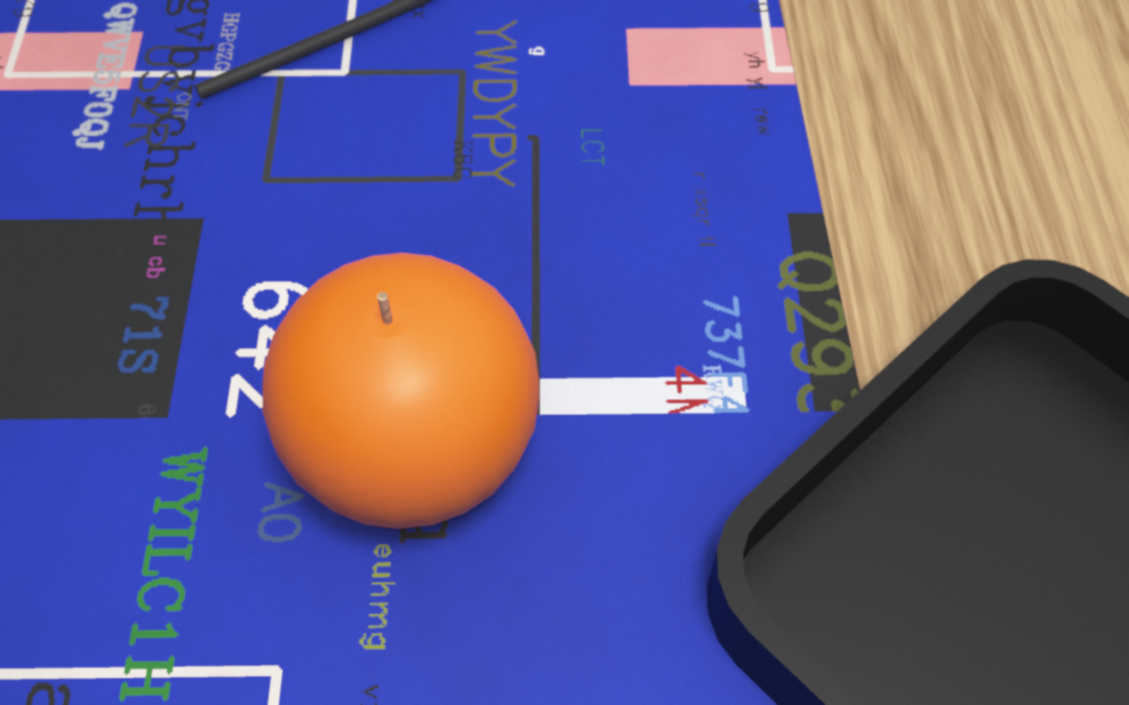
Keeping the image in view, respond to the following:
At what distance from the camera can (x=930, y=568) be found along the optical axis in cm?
32.6

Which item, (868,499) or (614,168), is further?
(614,168)

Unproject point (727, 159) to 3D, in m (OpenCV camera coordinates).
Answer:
(0.054, -0.064, 0.406)

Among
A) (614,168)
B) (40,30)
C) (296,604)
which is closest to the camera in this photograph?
(296,604)

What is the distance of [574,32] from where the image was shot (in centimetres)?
43.8

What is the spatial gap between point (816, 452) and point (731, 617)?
50 millimetres

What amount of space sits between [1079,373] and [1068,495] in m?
0.041

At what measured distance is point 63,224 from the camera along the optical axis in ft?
1.284

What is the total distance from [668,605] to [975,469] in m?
0.095

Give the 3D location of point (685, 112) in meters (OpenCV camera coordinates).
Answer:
(0.041, -0.082, 0.418)

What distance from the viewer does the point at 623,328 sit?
1.217 feet

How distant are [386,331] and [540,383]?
3.10 inches

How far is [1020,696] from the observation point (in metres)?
0.308

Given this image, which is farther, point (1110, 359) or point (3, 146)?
point (3, 146)

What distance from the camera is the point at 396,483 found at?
11.52 inches

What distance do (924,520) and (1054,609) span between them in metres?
0.039

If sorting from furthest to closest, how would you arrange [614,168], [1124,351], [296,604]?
[614,168]
[1124,351]
[296,604]

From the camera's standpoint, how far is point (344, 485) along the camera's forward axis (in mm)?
295

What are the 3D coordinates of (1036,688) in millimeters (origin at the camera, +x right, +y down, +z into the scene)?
(119, 85, 309)

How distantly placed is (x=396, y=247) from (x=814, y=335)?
0.435ft

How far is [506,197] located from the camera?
15.66 inches

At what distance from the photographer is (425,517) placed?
306 millimetres
